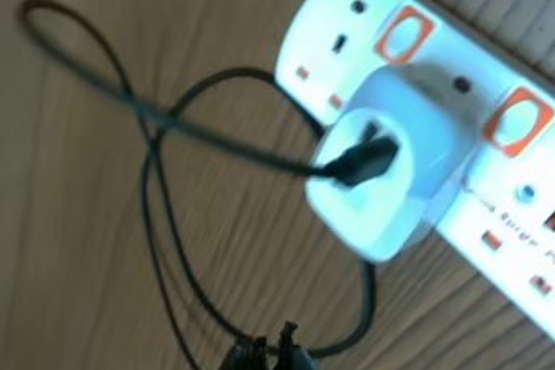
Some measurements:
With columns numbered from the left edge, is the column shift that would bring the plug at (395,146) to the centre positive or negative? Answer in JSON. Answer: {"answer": "negative"}
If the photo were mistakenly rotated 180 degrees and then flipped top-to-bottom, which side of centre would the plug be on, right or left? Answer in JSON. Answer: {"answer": "left"}
